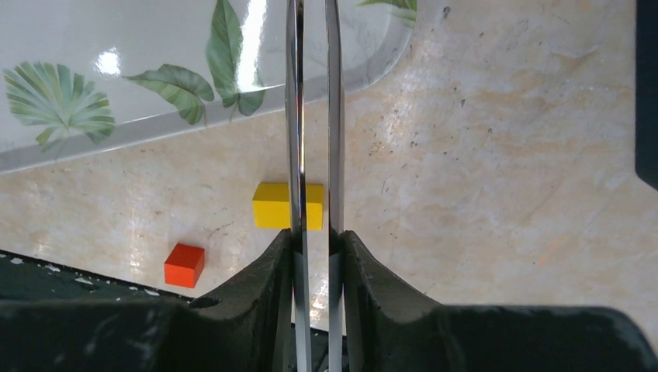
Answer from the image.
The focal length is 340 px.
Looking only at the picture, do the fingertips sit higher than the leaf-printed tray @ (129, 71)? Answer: no
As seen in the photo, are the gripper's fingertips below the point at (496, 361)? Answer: no
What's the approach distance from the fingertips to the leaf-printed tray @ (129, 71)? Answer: 113 mm
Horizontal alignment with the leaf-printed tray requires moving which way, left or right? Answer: left
